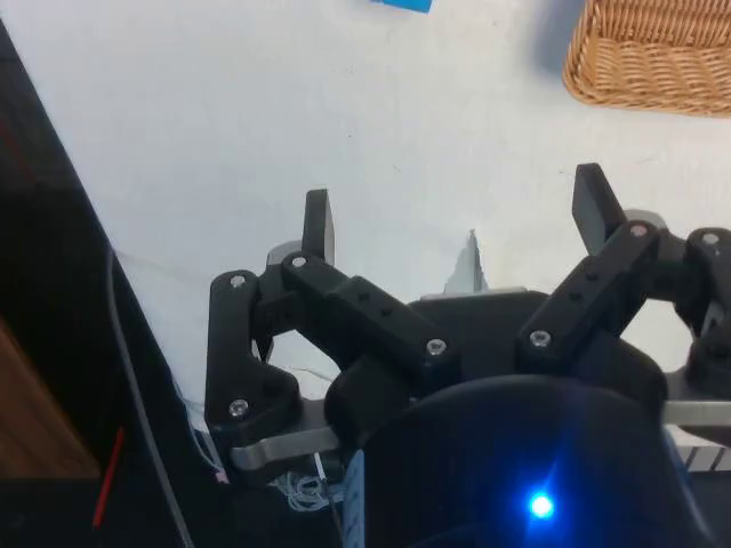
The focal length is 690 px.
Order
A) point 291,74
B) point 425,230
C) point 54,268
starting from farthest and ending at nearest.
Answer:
point 54,268 > point 425,230 > point 291,74

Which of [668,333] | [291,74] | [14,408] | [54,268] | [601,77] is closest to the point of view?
[601,77]

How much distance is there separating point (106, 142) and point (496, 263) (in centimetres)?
40.0

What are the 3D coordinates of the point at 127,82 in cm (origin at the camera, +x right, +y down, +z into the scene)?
(-20.2, -17.1, 58.9)

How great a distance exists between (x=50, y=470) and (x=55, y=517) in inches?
2.97

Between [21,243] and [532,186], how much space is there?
1300 mm

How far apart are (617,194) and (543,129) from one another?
11.0 cm

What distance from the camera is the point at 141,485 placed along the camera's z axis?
1155mm

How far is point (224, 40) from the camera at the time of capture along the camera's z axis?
56.0 centimetres

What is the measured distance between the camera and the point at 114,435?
1.211 metres

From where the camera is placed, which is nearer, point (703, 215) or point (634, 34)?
point (634, 34)

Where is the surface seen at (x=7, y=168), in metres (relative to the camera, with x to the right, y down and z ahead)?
(-0.781, -0.256, 1.518)

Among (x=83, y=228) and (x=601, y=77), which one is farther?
(x=83, y=228)

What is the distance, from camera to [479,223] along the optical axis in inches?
27.37

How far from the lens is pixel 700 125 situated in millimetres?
609

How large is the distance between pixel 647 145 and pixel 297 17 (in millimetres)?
325

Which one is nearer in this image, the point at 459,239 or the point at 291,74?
the point at 291,74

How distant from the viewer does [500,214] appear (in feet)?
2.251

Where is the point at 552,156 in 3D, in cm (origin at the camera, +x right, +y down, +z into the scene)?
(16.8, -11.8, 63.6)

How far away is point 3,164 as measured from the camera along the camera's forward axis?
4.977 ft

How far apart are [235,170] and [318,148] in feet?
0.271

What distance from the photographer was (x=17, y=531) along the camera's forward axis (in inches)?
43.81

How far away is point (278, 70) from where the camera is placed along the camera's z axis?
57.8cm
